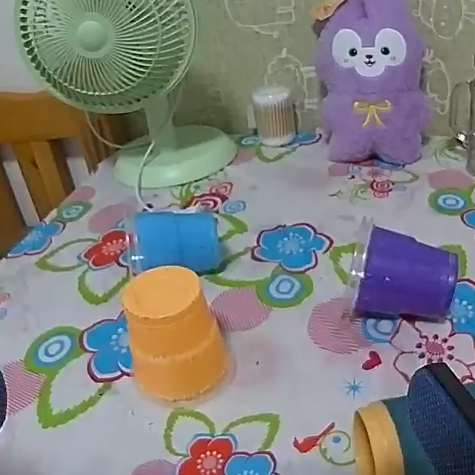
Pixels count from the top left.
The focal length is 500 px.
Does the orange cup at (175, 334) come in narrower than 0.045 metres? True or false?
False

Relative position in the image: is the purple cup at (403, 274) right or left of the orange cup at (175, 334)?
Right

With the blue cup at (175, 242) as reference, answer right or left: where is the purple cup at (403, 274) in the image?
Right

